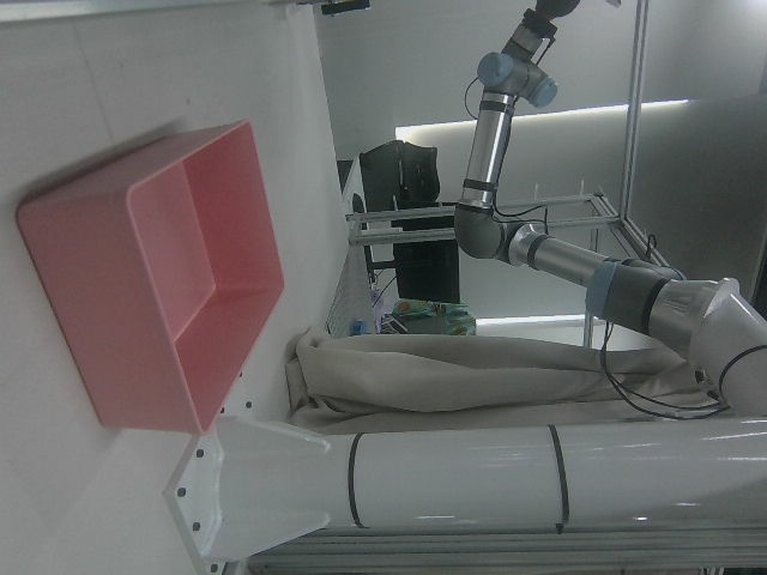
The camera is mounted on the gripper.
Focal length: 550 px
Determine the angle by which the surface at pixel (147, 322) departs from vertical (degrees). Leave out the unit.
2
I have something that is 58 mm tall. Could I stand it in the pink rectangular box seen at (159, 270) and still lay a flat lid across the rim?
Yes
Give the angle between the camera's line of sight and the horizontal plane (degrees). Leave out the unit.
7
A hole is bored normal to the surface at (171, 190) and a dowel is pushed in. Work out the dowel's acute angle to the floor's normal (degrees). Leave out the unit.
1
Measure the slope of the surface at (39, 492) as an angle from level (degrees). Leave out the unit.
0
